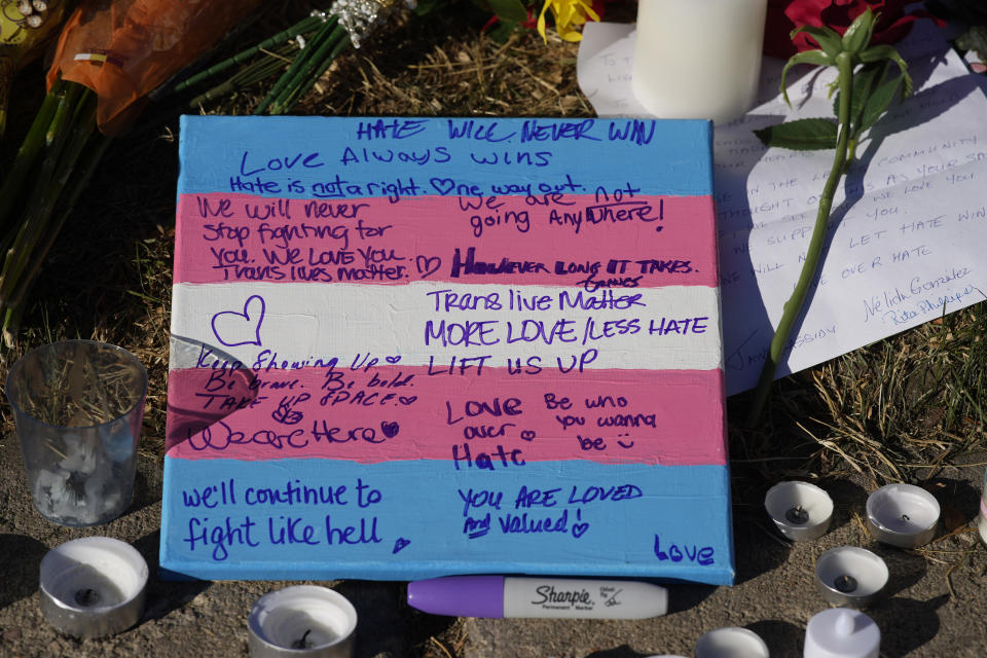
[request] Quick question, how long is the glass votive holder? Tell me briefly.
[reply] The true length of the glass votive holder, not its pixel size, is 10.3 cm.
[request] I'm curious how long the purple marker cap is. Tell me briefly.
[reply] A ruler laid along the purple marker cap would read about 5.0 cm.
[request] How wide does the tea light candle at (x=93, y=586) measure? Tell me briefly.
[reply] Width-wise, the tea light candle at (x=93, y=586) comes in at 5.7 cm.
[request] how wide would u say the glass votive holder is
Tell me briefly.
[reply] From the image, the width of the glass votive holder is estimated at 6.7 cm.
